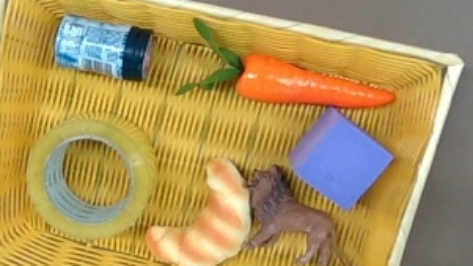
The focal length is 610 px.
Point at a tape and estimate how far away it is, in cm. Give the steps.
Position in the image: (85, 221)
Endpoints: (27, 177), (156, 177)
Apparent size = 156 - 27 = 129 px
Real size ≈ 11.5 cm
Distance = focal length · real size / apparent size = 610 · 11.5 / 129 = 54.4 cm
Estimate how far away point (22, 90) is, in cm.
55.8
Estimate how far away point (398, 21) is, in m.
0.551
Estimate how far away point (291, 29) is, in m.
0.492
